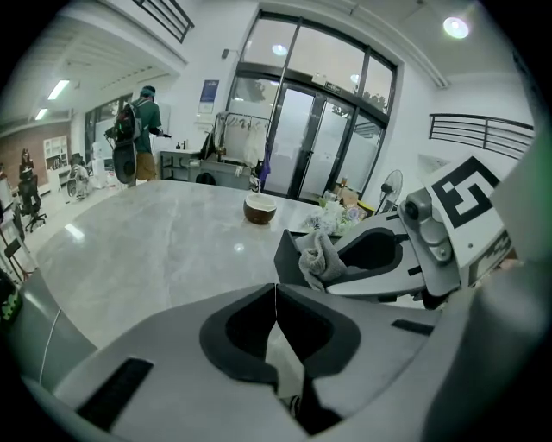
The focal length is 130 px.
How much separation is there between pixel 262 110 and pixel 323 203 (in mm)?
2660

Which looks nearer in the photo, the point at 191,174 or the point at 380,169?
the point at 191,174

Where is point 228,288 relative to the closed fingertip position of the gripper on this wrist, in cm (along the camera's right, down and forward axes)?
(-8.3, 5.8, 8.3)

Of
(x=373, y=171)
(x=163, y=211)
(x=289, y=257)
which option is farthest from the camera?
(x=373, y=171)

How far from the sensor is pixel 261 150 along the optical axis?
83.57 inches

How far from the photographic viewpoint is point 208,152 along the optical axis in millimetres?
2026

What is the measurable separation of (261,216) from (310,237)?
0.23 metres

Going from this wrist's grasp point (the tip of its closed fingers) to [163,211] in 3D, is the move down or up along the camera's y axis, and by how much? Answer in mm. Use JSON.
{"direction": "up", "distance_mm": 83}

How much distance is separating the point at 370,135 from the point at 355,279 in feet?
12.05

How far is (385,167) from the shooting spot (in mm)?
2320

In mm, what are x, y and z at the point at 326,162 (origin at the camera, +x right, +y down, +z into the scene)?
(1132, -1277, 2630)

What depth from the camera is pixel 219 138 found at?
2.08 meters

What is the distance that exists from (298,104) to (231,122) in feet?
4.45

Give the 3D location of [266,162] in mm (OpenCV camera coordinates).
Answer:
(-149, -1079, 2308)

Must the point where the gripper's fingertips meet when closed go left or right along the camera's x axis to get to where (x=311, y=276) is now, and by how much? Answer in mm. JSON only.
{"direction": "right", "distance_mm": 31}

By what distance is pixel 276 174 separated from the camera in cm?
274.7

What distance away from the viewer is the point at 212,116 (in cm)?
183.5

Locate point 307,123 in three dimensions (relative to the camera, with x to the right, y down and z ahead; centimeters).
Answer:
(65.7, -196.0, 225.0)

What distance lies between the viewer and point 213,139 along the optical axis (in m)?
2.02

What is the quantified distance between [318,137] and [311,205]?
8.064ft

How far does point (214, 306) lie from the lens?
6.3 cm

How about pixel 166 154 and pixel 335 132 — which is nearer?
pixel 166 154

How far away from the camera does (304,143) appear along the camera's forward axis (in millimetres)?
2443

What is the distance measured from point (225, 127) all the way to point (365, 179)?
10.912 ft

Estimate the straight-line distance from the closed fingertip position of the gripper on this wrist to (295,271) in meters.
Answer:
0.08

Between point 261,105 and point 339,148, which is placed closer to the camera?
point 261,105

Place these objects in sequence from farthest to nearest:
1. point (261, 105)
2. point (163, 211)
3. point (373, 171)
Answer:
point (373, 171)
point (261, 105)
point (163, 211)
